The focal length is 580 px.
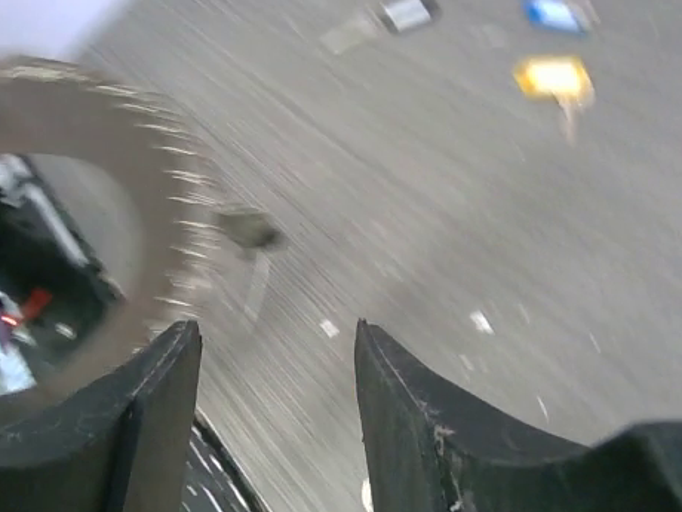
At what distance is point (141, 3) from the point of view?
67.7cm

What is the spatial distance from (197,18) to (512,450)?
650 millimetres

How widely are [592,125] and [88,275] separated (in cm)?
43.6

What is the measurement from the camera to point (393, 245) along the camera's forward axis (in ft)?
1.44

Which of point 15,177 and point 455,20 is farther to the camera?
point 15,177

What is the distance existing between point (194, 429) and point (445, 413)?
1.243 ft

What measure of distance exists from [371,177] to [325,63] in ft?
0.45

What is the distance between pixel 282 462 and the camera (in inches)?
15.69

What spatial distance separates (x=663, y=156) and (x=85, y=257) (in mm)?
480

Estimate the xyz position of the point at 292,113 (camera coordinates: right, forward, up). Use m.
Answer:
(-0.044, 0.525, 0.128)

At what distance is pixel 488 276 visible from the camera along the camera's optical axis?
406 millimetres

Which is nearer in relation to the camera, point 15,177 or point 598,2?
point 598,2

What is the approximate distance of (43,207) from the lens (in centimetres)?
57.5

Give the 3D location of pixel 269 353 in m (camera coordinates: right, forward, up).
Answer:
(-0.054, 0.435, -0.074)

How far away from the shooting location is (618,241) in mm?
389

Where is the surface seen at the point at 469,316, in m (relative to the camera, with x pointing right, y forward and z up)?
(0.085, 0.399, -0.041)

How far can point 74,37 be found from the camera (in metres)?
0.71

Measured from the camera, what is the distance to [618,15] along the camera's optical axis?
1.497ft

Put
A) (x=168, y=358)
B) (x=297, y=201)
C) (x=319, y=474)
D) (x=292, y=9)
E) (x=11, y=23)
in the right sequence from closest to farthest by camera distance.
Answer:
(x=168, y=358), (x=319, y=474), (x=297, y=201), (x=292, y=9), (x=11, y=23)

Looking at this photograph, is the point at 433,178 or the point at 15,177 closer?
the point at 433,178

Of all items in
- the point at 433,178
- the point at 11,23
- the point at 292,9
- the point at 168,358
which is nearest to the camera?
the point at 168,358

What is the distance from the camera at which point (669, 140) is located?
0.41 metres

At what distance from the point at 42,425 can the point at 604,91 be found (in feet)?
1.47
